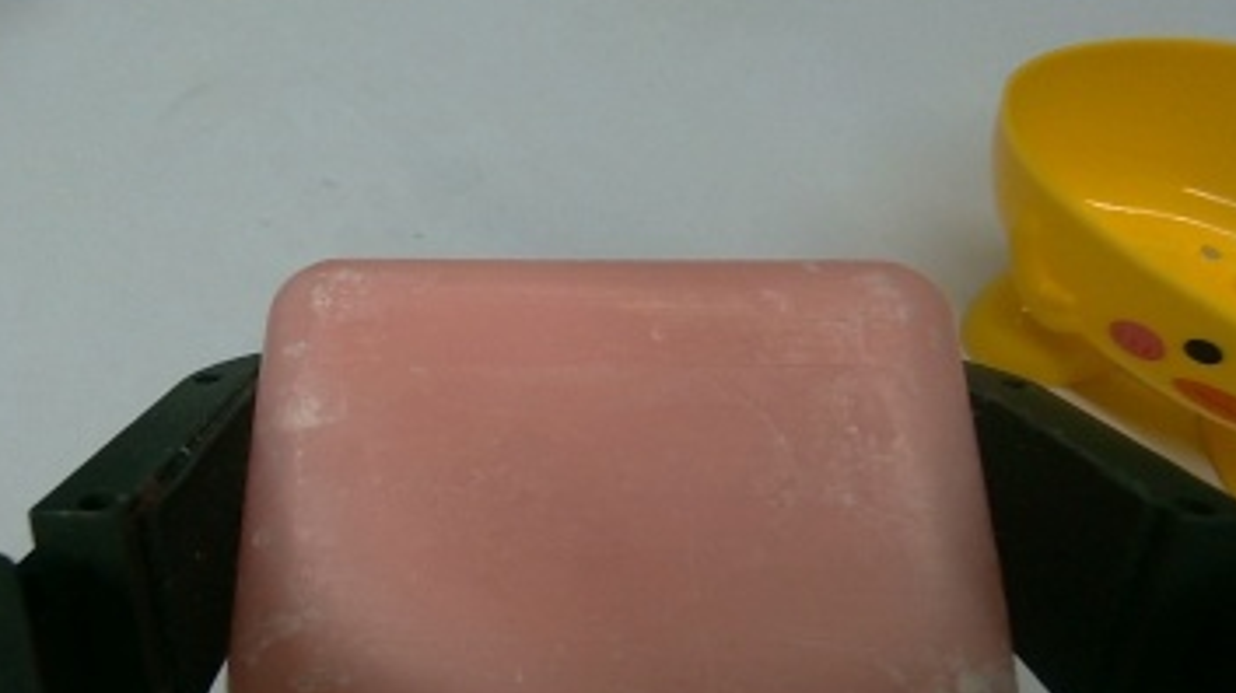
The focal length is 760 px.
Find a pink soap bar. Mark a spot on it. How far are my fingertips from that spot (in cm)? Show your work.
Where the fingertips would meet: at (594, 411), depth ≈ 11.2 cm
Pink soap bar: at (621, 547), depth ≈ 7.2 cm
Ahead = object depth − fingertip depth = 7.2 − 11.2 = -4.0 cm
Right of the fingertips ≈ -0.1 cm
Down from the fingertips ≈ 1.1 cm
Straight-line distance = √(ahead² + right² + down²) = √((-4.0)² + (-0.1)² + 1.1²) = 4.1 cm
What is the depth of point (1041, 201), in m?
0.141
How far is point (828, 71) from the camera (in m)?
0.240
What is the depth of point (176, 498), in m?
0.068
